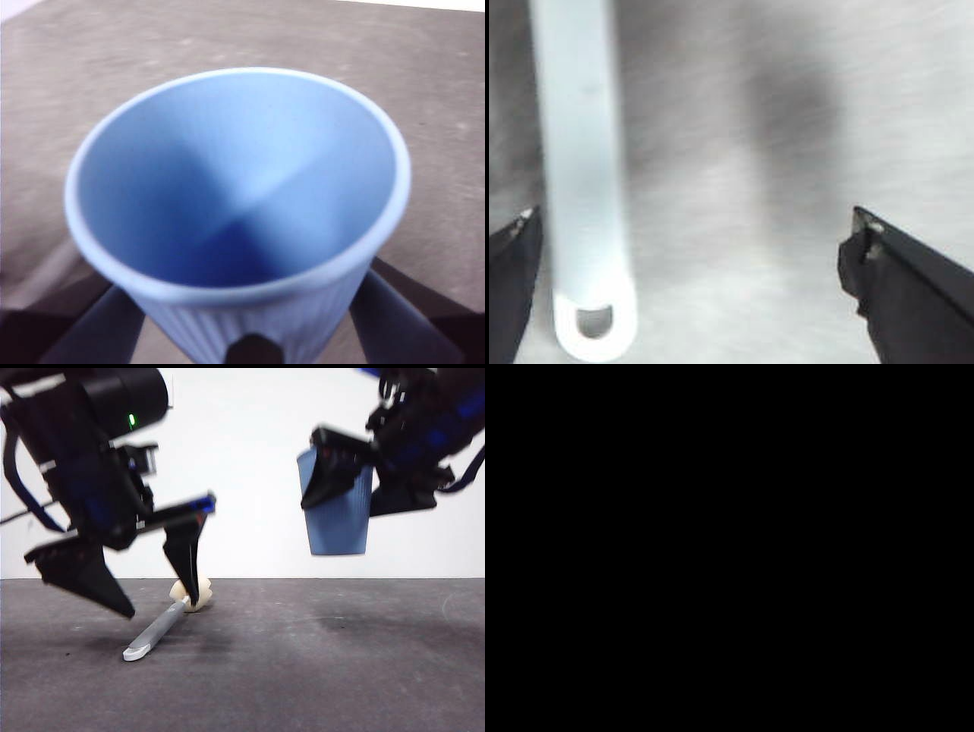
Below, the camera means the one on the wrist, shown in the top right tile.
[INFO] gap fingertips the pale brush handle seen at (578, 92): 56 millimetres
